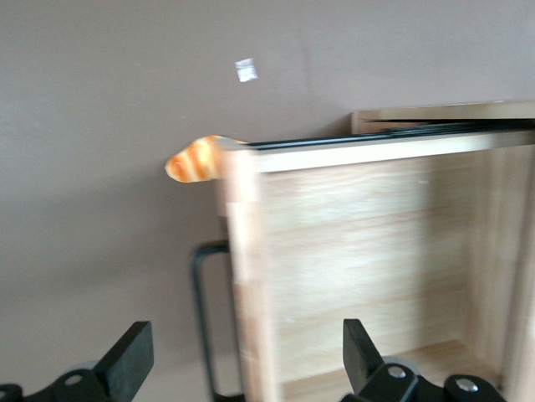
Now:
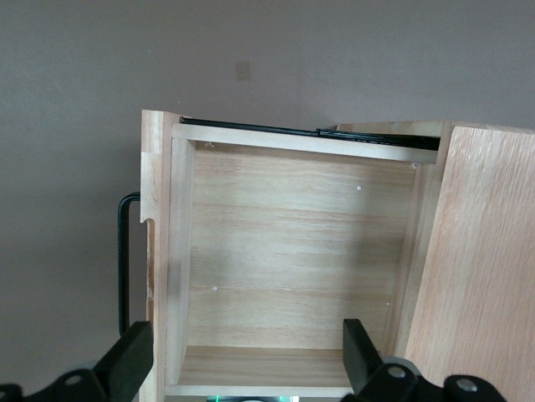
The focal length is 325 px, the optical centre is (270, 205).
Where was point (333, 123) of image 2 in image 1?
[349, 110]
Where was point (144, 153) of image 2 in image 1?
[234, 204]
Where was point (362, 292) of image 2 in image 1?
[435, 286]
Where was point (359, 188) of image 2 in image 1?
[422, 181]
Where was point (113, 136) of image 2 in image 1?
[114, 169]
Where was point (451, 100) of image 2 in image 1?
[459, 66]
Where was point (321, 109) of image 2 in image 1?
[334, 97]
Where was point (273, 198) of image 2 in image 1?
[339, 211]
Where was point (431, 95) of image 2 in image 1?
[440, 63]
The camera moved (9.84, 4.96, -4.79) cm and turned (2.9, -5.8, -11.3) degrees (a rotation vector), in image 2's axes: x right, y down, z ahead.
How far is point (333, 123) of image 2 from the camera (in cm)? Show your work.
In image 1: (349, 110)
Lens distortion: small
With the camera's turn undone = (349, 110) rotated by (-2.9, 5.8, 11.3) degrees = (400, 146)
Parallax in x = 400 - 333 = 67 px
Pixels from centre = 400 - 270 = 130 px
Depth = (focal length × move right - pixels from centre × move ahead) / parallax = (325 × 9.84 - 130 × (-4.79)) / 67 = (3198 - (-622.7)) / 67 = 3820.7 / 67 = 57.0 cm
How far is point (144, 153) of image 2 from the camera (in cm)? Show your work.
In image 1: (234, 204)
Lens distortion: small
With the camera's turn undone = (234, 204) rotated by (-2.9, 5.8, 11.3) degrees = (266, 217)
Parallax in x = 266 - 144 = 122 px
Pixels from centre = 266 - 270 = -4 px
Depth = (focal length × move right - pixels from centre × move ahead) / parallax = (325 × 9.84 - (-4) × (-4.79)) / 122 = (3198 - 19.16) / 122 = 3178.84 / 122 = 26.1 cm
